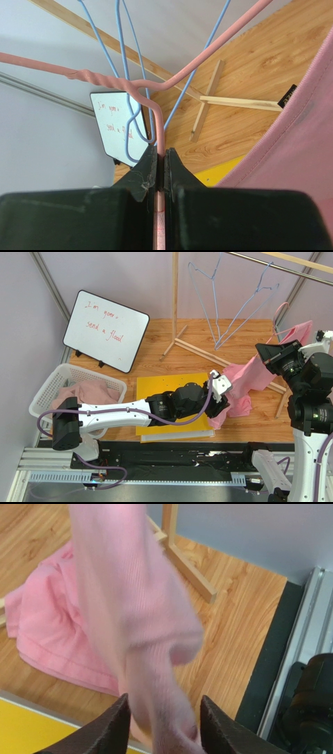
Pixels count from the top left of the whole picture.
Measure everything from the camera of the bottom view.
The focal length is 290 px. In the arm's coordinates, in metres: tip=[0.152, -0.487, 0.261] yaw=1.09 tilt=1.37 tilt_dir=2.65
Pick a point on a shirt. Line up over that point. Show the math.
Shirt: at (53, 633)
Going straight down, the gripper lands at: (164, 703)
Offset right in the image ≈ -0.157 m
Offset up in the image ≈ 0.188 m
Image right, in the arm's axes = (cos(yaw), sin(yaw)) = (cos(1.09), sin(1.09)) = (0.462, 0.887)
Image up, in the arm's axes = (-sin(yaw), cos(yaw)) = (-0.887, 0.462)
Move = offset right · image right + offset up · image up = -0.157 · (0.462, 0.887) + 0.188 · (-0.887, 0.462) = (-0.239, -0.052) m
Goal = tip + move = (0.152, -0.487) + (-0.239, -0.052) = (-0.087, -0.539) m
Distance to move = √((-0.239)² + (-0.052)²) = 0.245 m
Lined up before the move (within 0.02 m)? 0.245 ≥ 0.02, so no
